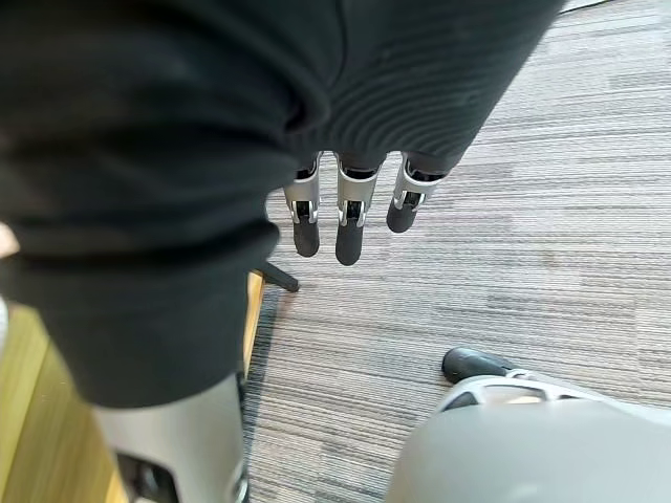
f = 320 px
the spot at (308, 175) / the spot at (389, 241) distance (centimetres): 53.0
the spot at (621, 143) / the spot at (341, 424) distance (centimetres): 68.4
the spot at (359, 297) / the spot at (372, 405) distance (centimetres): 19.2
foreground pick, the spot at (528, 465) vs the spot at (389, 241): spot at (528, 465)
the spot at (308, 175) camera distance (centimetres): 10.3
